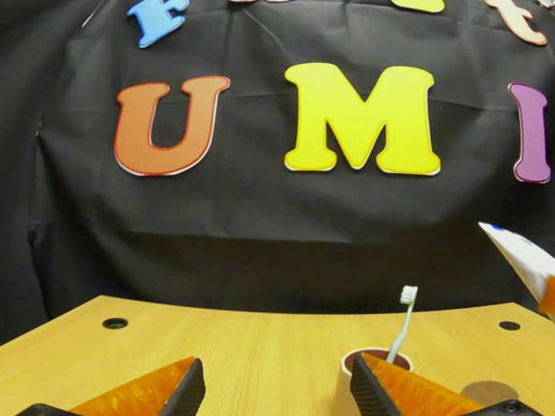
### Along the viewing direction, how far away is the spot at [187, 318]?
A. 52.3 centimetres
B. 113.7 centimetres
A

### farther from camera: the spot at [307, 385] than the spot at [84, 330]?
A. Yes
B. No
B

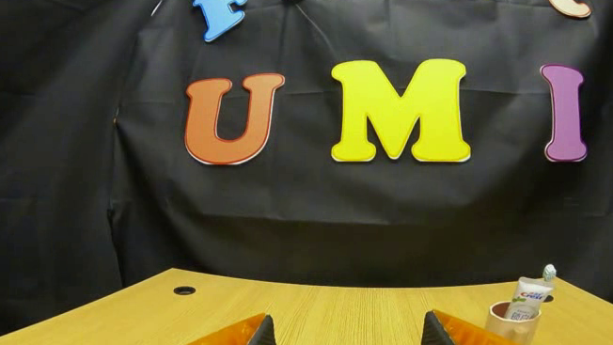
### Along the viewing direction, how far away is the spot at [336, 337]?
A. 39.6 centimetres
B. 67.5 centimetres
A

### farther from camera: the spot at [510, 98] than the spot at [222, 111]?
A. No
B. Yes
A

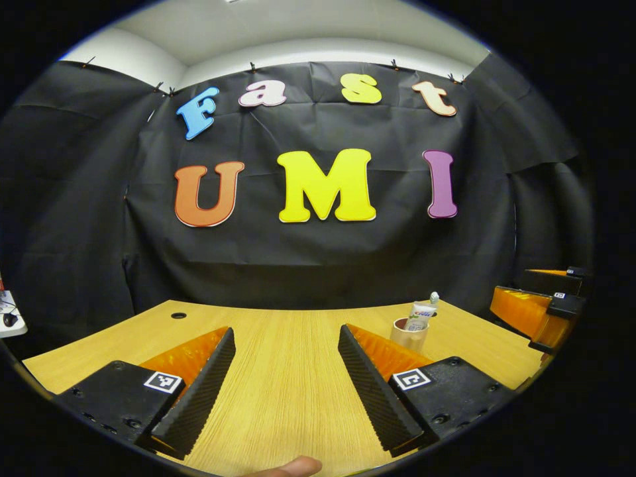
### Along the viewing direction, how far away is the spot at [335, 283]?
A. 62.8 centimetres
B. 109.0 centimetres
A

### farther from camera: the spot at [173, 254] than the spot at [366, 339]?
A. No
B. Yes
B

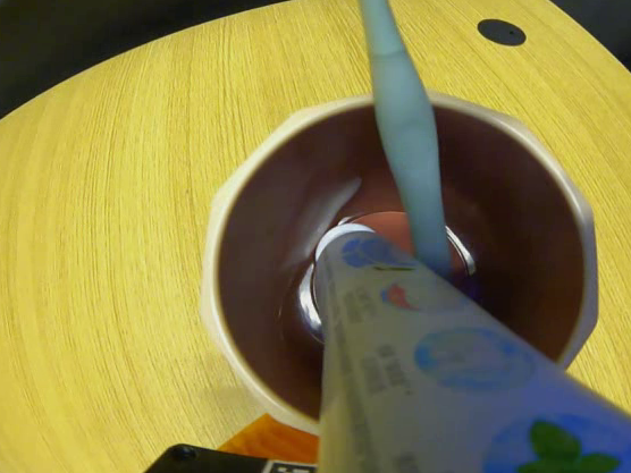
### Along the viewing direction, how far away is the spot at [177, 109]?
A. 38.0 centimetres
B. 24.5 centimetres
B

### farther from camera: the spot at [159, 70] than the spot at [623, 118]?
A. Yes
B. No
A

